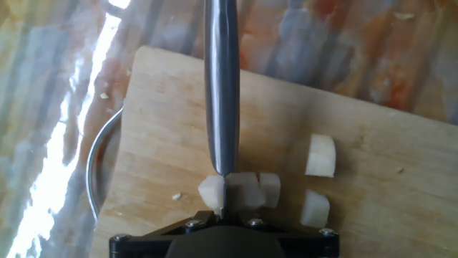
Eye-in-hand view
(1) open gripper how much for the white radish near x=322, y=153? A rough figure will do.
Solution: 20mm, roughly.
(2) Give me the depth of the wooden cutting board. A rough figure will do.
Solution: It's 266mm away.
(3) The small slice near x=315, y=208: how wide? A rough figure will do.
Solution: 20mm, roughly.
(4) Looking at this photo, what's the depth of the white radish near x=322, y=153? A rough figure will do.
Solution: Its depth is about 248mm.
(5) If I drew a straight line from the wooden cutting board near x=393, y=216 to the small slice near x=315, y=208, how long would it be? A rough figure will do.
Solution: ~66mm
